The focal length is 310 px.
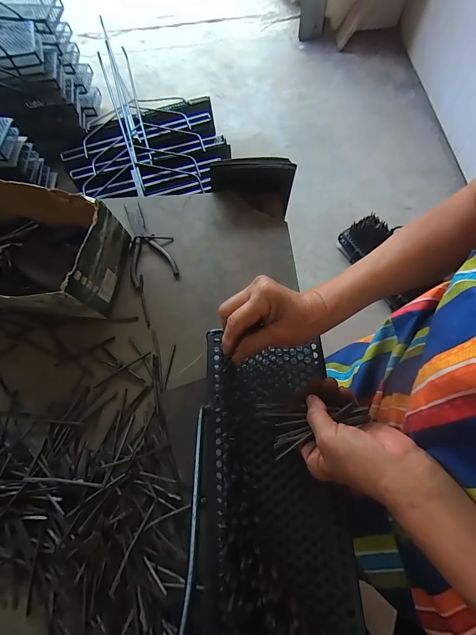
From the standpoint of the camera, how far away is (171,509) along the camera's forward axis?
0.390 metres

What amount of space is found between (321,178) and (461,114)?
60.8cm

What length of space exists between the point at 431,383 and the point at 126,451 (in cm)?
38.4

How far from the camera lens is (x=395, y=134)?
4.624 feet

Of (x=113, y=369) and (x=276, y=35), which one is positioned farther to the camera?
(x=276, y=35)

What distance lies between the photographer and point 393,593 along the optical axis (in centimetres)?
36.3

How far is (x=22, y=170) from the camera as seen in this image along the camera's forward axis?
118.5cm

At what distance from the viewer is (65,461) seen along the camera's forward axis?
0.425 meters

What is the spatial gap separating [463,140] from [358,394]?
1405 millimetres

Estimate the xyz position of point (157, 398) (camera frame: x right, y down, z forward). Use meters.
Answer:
(-0.119, 0.121, 0.456)

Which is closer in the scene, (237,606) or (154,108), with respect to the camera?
(237,606)

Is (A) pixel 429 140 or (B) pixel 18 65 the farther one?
(A) pixel 429 140

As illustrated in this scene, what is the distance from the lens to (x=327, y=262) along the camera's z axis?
3.768ft

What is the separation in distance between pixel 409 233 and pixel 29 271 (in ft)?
1.891

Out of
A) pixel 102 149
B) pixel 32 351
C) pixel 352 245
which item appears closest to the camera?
pixel 32 351

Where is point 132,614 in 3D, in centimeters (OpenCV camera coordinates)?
(-11.9, 33.5, 34.6)

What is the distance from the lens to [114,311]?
515 mm

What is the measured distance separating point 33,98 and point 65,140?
213 millimetres

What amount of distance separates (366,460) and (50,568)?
404 mm

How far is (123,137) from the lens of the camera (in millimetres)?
1295

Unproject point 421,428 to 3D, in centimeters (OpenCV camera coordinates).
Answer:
(15.9, 9.7, 26.7)

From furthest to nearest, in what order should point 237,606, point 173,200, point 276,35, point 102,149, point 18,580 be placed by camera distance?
point 276,35 > point 102,149 > point 173,200 > point 18,580 > point 237,606

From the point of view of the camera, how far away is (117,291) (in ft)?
1.726
